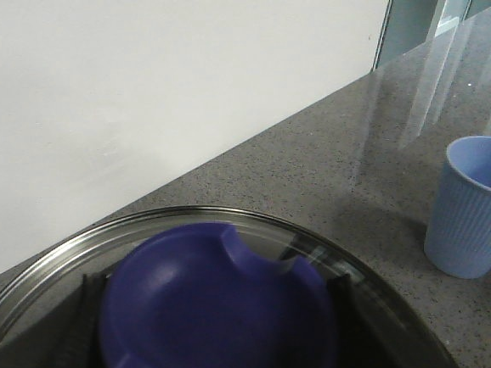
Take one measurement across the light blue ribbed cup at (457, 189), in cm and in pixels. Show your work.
Physical span ≈ 11.7 cm
Opposite edges: (457, 140), (457, 276)
Apparent span = 276 - 140 = 136 px
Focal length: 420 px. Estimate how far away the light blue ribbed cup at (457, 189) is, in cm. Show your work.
Depth = focal length × physical span / apparent span = 420 × 11.7 / 136 = 36.1 cm
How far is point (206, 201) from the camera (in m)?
0.441
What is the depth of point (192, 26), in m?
0.393
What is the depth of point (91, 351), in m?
0.109
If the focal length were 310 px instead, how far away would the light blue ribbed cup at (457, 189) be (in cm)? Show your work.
Depth = focal length × physical span / apparent span = 310 × 11.7 / 136 = 26.7 cm
